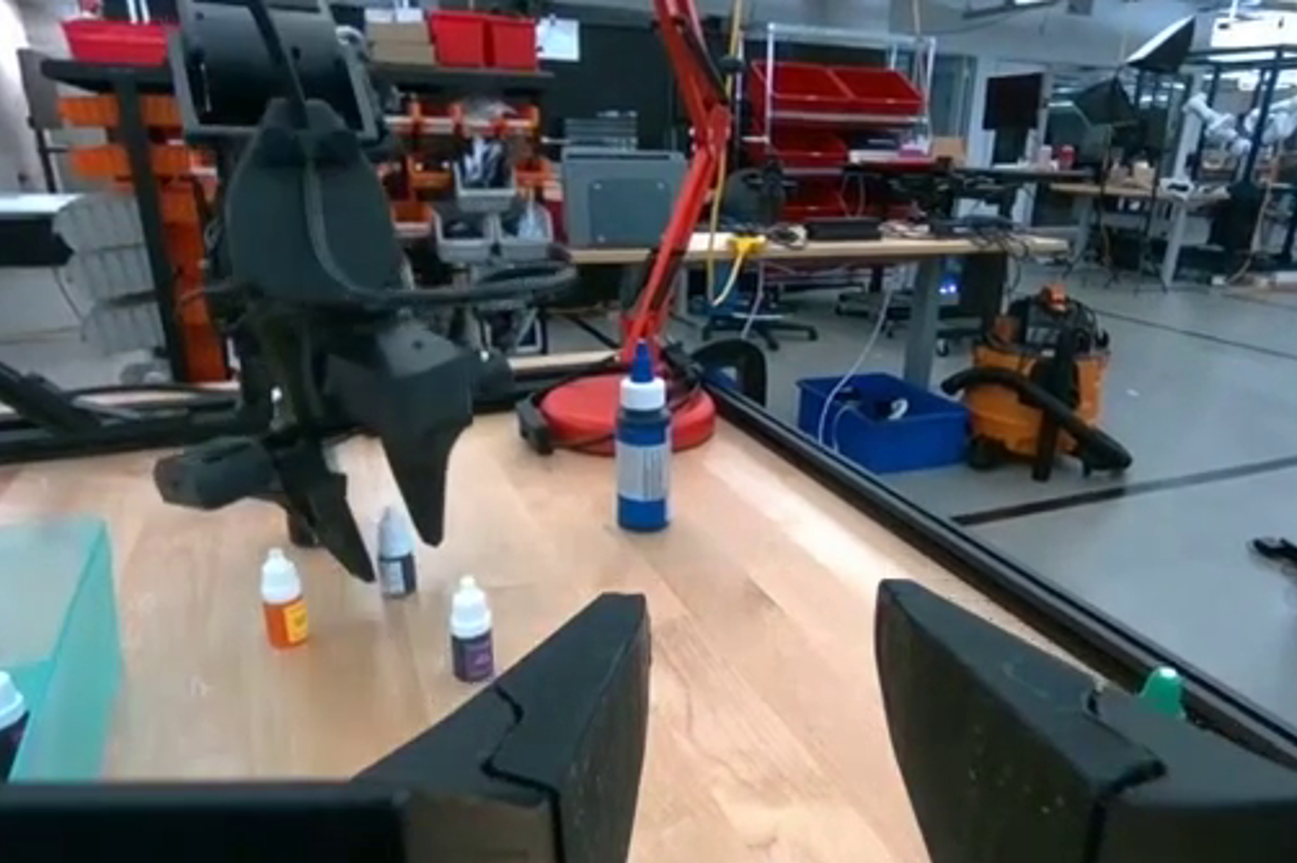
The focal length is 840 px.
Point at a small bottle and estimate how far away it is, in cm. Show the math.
Position in the image: (280, 580)
Edge pixels: (276, 548), (290, 648)
Apparent size = √((290 − 276)² + (648 − 548)²) = 101 px
Actual size ≈ 5.0 cm
Depth = focal length × actual size ÷ apparent size = 840 × 5.0 ÷ 101 = 41.6 cm
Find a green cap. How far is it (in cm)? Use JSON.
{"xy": [1158, 675], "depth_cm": 20.2}
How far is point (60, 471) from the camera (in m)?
0.606
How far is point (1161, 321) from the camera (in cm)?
511.9
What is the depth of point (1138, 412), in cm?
362.8
